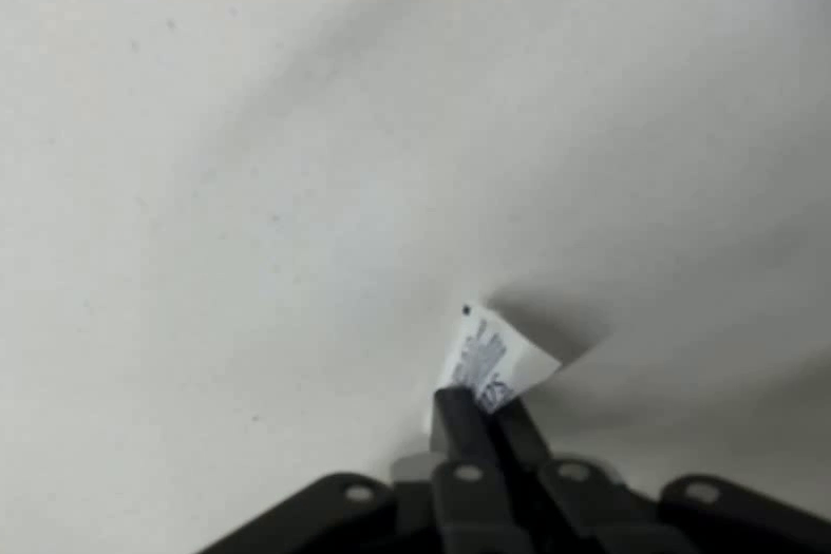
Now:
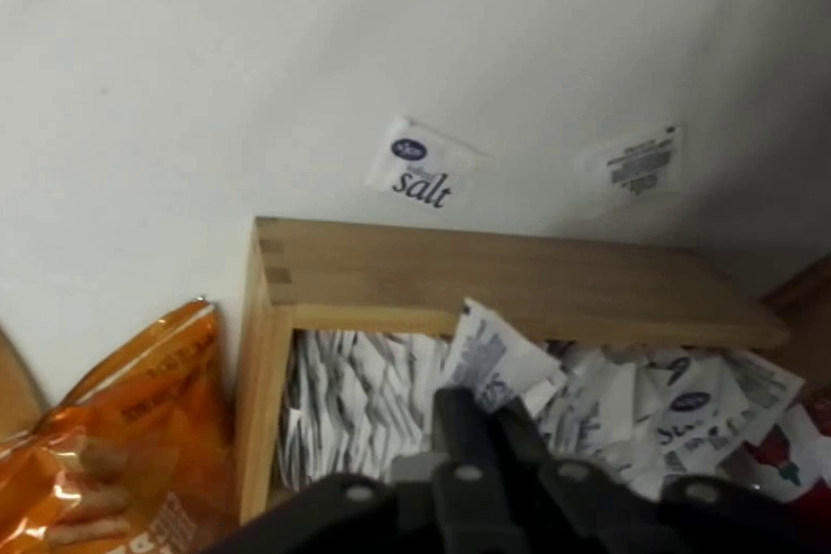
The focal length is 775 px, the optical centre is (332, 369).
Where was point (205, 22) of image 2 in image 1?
[403, 358]
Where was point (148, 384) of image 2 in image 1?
out of view
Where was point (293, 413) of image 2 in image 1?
out of view
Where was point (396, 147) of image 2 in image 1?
hidden
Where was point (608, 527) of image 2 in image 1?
on the gripper
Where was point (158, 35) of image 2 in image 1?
[340, 365]
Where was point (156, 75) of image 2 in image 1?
[327, 407]
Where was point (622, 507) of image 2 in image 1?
on the gripper
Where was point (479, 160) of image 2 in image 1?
hidden
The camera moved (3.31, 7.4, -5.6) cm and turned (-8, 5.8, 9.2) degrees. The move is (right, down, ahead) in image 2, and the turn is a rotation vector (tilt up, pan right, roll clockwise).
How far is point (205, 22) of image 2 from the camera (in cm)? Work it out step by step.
In image 1: (403, 358)
Lens distortion: small
Corrected for the turn = (403, 358) rotated by (8, -5.8, -9.2) degrees = (314, 244)
Disparity in y = 244 - 22 = 222 px
Pixels from centre = 244 - 369 = -125 px
Depth = (focal length × move down - pixels from centre × move ahead) / disparity = (775 × 7.4 - (-125) × (-5.6)) / 222 = (5735 - 700) / 222 = 5035 / 222 = 22.7 cm
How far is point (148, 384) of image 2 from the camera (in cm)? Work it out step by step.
In image 1: out of view, so can't triangulate
Depth ≈ 25.9 cm
